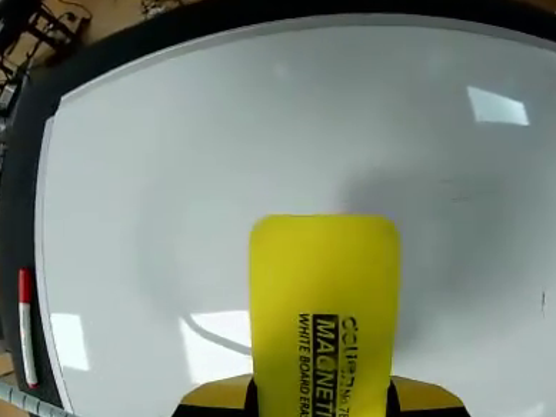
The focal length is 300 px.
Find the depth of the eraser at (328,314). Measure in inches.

3.6 in or so.

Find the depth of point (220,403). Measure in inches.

3.3 in or so.

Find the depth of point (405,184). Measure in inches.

7.2 in or so.

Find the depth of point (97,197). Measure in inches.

8.9 in or so.

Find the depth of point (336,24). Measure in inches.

8.3 in or so.

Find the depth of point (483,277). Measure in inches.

6.4 in or so.

